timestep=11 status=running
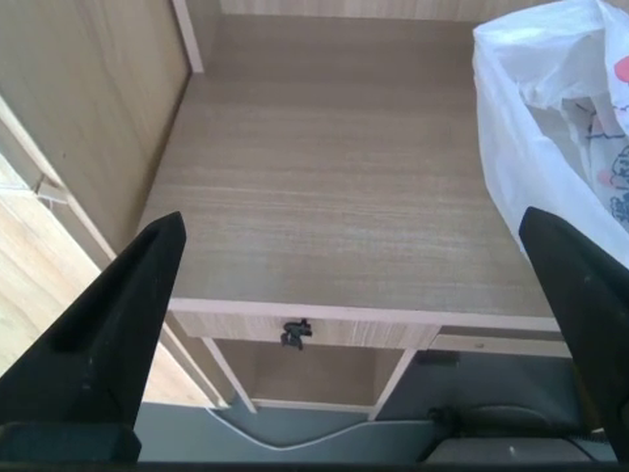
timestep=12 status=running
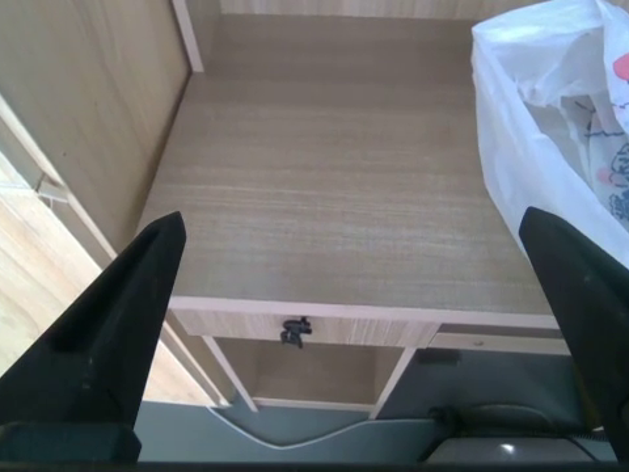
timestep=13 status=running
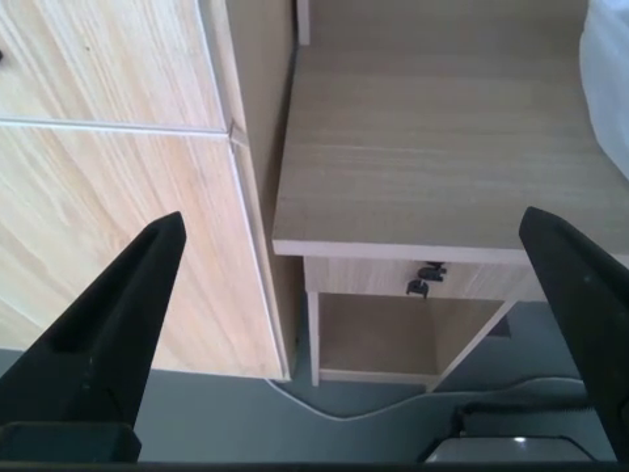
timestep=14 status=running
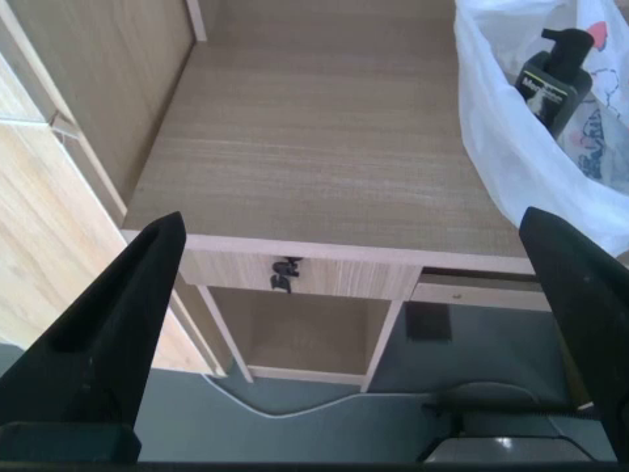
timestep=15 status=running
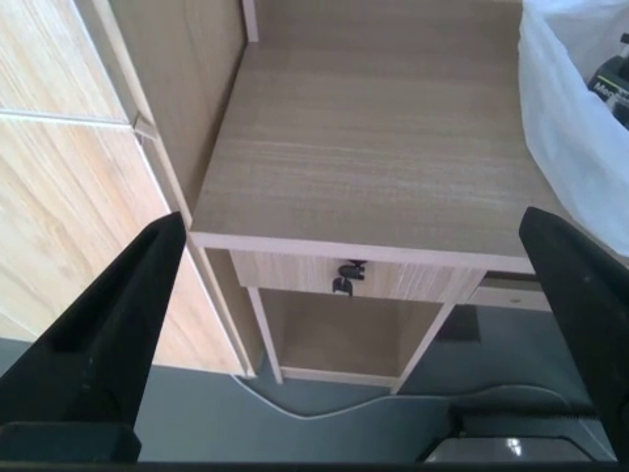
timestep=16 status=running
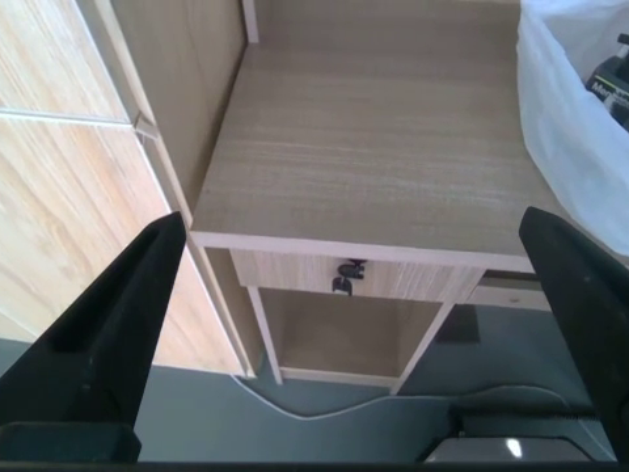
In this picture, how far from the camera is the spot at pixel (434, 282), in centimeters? 52.6
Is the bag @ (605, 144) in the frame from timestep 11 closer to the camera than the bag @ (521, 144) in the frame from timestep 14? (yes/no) no
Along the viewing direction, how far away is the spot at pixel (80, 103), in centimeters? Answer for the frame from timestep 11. 36.7
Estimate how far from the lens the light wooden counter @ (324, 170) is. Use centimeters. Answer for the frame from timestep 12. 49.3
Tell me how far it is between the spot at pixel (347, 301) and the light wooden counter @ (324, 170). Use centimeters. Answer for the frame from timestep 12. 16.1
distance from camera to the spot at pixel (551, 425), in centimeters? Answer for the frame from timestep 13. 102.9
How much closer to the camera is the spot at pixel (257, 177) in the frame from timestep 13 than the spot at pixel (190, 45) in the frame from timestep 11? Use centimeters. 10.3
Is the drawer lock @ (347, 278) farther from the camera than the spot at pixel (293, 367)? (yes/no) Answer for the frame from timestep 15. no
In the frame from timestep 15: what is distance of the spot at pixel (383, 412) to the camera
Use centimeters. 103.8
